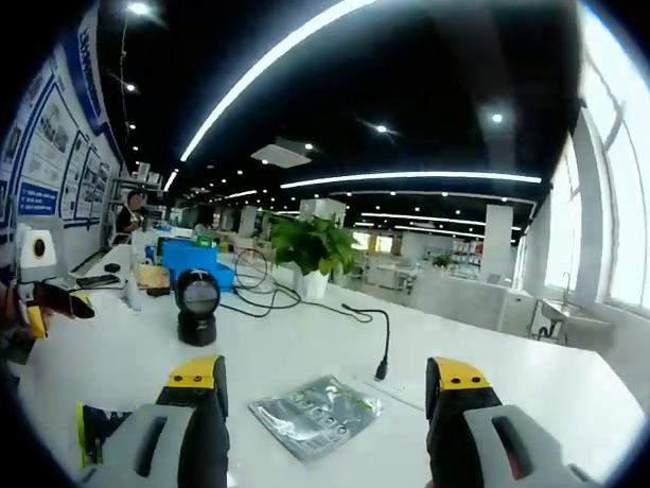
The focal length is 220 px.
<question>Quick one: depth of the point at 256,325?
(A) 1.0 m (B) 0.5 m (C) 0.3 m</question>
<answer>(B)</answer>
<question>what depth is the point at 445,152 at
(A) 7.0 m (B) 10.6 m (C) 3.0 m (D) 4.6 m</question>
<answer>(C)</answer>
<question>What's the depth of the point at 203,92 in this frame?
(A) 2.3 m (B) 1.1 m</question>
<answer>(A)</answer>
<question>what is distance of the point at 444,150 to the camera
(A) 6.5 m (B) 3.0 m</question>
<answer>(B)</answer>
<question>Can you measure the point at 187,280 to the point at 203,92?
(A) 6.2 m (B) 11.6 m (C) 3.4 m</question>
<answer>(C)</answer>
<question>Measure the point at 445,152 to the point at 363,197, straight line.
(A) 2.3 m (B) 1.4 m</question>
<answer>(A)</answer>
